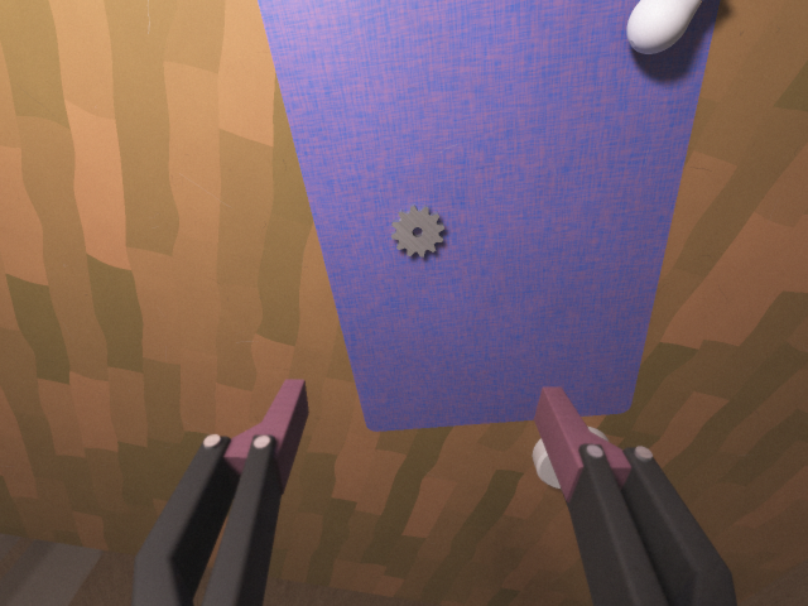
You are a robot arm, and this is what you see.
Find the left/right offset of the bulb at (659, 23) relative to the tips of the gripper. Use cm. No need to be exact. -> Roughly 14 cm to the right.
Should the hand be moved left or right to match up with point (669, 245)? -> Confirmed: right.
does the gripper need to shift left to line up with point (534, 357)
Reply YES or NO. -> NO
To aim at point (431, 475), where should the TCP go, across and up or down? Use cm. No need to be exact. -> It needs 3 cm to the right and 32 cm down.
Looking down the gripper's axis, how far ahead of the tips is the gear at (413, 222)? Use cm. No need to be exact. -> About 19 cm.
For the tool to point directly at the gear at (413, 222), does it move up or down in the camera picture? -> Nudge it up.
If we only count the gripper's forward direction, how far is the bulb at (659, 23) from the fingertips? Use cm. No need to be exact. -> Estimated 16 cm.
